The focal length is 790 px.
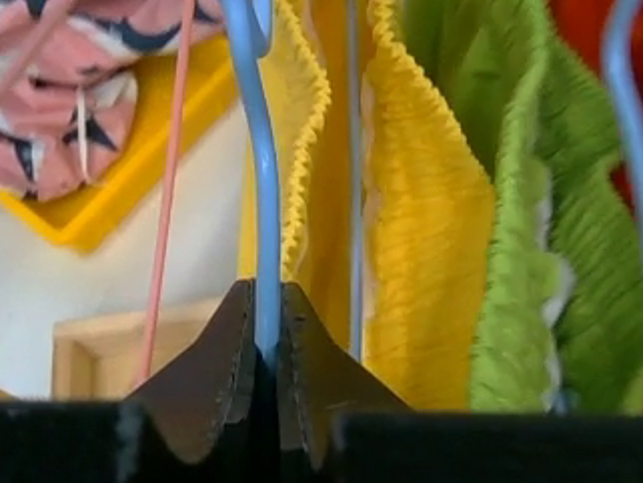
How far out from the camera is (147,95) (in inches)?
29.65

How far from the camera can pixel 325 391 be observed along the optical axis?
90mm

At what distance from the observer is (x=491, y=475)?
31 millimetres

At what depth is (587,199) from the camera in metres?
0.27

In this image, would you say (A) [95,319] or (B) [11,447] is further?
(A) [95,319]

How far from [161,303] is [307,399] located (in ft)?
1.93

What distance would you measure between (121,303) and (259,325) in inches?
22.49

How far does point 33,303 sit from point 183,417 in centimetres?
63.4

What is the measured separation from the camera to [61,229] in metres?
0.64

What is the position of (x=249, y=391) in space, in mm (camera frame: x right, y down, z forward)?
(-9, 18, 90)

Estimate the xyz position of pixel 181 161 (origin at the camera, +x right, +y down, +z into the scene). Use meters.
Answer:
(-0.137, -0.074, 0.729)

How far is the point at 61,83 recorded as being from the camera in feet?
2.27

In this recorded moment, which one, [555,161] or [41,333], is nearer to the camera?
[555,161]

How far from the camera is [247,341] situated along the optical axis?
10.8 centimetres

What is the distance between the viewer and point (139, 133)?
0.74 metres

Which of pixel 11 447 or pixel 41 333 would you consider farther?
pixel 41 333

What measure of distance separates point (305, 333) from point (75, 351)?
1.730 feet

